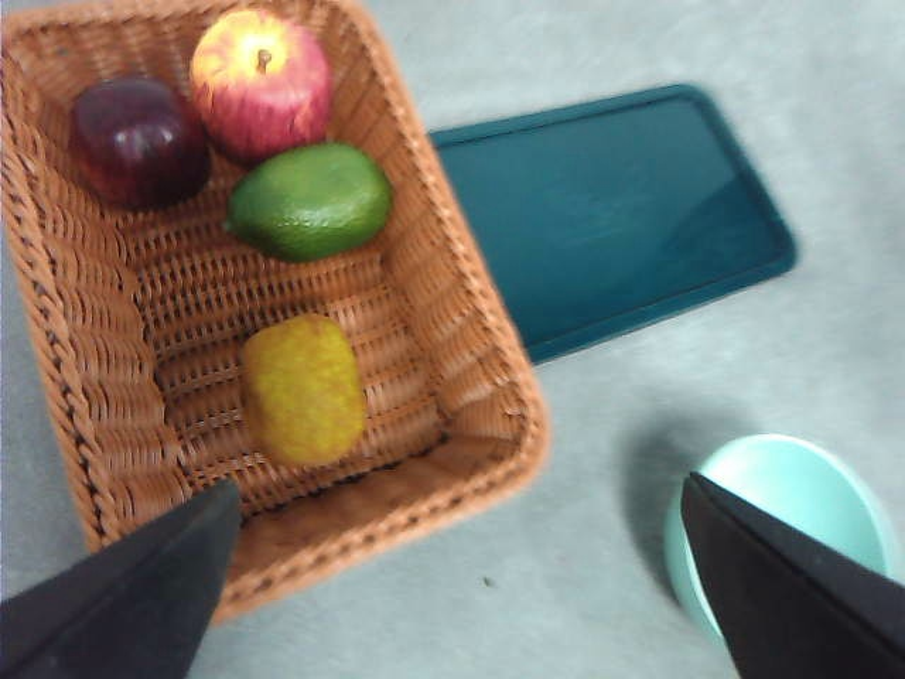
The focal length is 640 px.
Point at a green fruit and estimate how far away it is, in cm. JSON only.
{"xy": [313, 201], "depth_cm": 31.6}
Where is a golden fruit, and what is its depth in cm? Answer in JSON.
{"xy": [304, 389], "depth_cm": 28.6}
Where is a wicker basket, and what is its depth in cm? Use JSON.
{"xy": [467, 368], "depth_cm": 33.0}
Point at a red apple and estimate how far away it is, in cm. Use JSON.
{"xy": [262, 65], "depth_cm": 31.4}
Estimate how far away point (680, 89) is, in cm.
49.4
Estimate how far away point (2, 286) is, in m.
0.32
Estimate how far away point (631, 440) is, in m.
0.38
